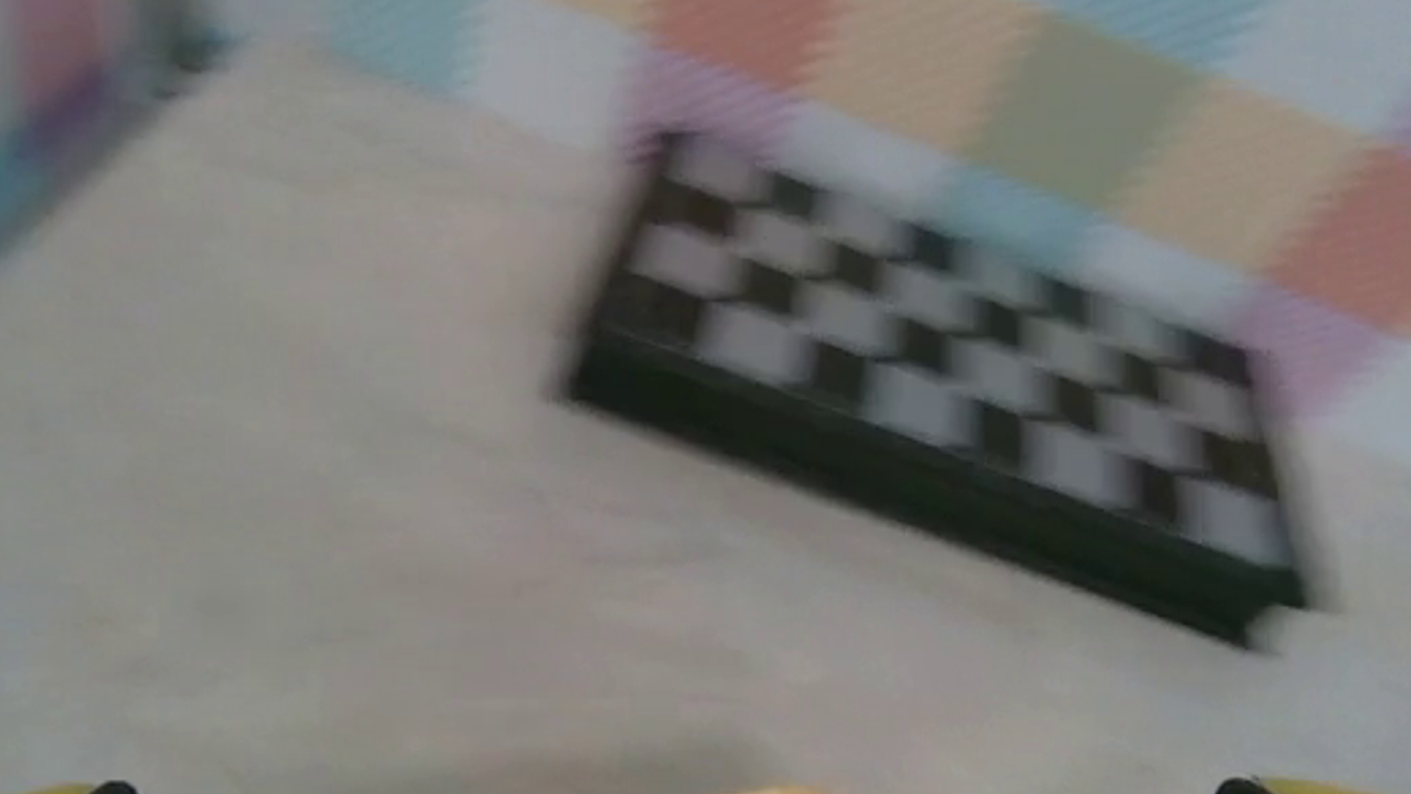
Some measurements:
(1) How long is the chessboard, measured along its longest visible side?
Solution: It comes to about 33 cm.
